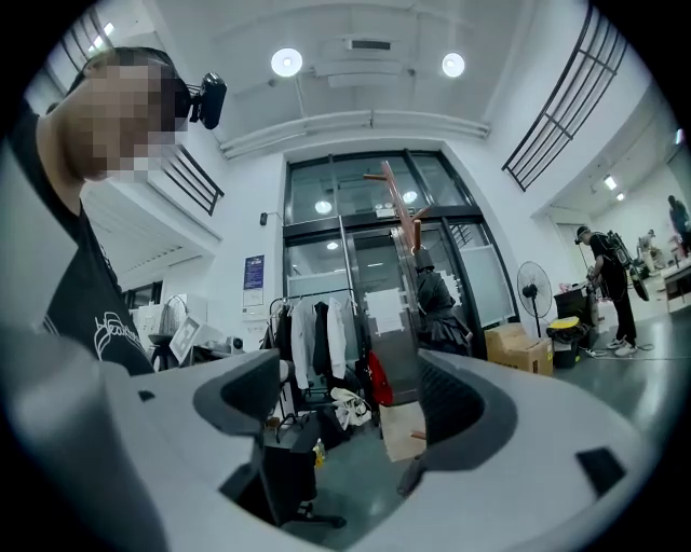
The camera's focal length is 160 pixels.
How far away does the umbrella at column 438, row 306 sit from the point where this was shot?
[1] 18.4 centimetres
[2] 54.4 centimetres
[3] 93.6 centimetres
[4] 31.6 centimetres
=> [4] 31.6 centimetres
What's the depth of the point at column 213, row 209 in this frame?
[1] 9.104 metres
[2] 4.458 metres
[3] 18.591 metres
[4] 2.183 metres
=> [4] 2.183 metres
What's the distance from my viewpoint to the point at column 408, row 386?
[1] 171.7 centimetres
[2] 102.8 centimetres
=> [1] 171.7 centimetres
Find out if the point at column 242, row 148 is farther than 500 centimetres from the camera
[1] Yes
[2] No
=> [2] No
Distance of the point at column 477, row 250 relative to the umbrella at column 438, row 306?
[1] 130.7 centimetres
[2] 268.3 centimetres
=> [2] 268.3 centimetres
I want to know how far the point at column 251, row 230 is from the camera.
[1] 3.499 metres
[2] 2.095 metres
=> [2] 2.095 metres
